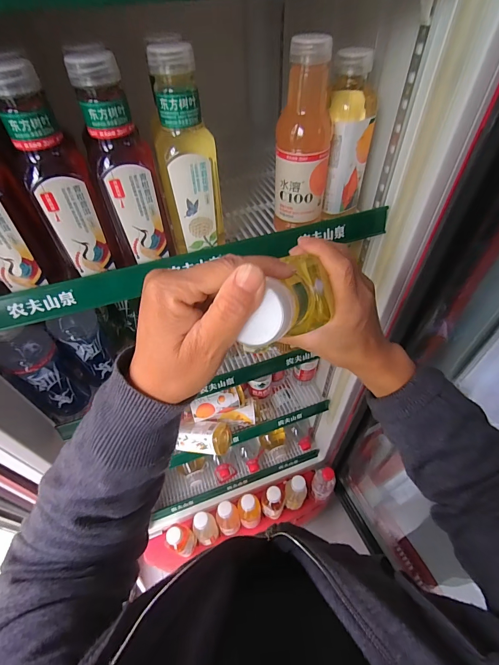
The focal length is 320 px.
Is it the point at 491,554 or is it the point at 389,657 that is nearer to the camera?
the point at 389,657

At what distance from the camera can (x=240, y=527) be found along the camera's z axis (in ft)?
3.264

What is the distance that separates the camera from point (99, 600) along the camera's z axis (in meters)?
0.229

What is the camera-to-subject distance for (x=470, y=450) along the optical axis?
11.27 inches

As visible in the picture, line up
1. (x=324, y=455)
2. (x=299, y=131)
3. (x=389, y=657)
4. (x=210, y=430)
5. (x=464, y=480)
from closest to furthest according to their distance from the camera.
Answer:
(x=389, y=657) < (x=464, y=480) < (x=299, y=131) < (x=210, y=430) < (x=324, y=455)

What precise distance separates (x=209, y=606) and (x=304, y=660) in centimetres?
7.8

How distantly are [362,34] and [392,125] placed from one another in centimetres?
13.1

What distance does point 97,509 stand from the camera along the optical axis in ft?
0.758

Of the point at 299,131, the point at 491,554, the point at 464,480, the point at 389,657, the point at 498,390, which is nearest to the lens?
the point at 389,657

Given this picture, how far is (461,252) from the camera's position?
38.0 cm

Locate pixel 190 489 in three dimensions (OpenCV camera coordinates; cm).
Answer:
(-18.3, 48.5, 99.1)

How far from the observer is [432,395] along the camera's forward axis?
0.288 m

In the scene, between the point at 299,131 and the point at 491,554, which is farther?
the point at 299,131

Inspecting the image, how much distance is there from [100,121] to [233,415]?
65.0cm

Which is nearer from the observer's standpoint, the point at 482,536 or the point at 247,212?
the point at 482,536

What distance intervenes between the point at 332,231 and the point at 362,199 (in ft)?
0.368

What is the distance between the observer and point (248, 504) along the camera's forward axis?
0.880 meters

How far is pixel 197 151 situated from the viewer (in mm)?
330

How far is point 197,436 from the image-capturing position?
72.6 cm

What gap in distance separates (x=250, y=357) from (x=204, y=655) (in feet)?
1.563

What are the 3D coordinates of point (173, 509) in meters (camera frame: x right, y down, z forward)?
(-0.232, 0.537, 0.972)

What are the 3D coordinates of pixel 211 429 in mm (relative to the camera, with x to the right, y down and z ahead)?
(-86, 219, 727)

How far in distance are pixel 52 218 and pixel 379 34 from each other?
0.430 metres
